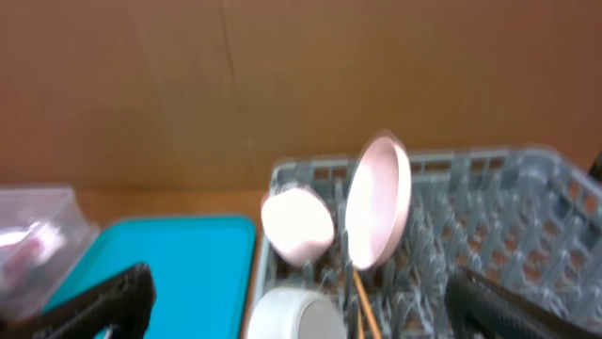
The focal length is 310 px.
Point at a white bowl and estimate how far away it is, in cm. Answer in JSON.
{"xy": [381, 182], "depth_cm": 46.2}
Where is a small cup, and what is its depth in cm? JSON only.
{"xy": [295, 314], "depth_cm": 29.4}
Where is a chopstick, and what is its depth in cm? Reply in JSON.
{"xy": [372, 323], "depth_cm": 36.8}
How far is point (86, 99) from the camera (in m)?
0.59
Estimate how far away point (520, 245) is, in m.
0.46
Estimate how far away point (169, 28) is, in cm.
49.3
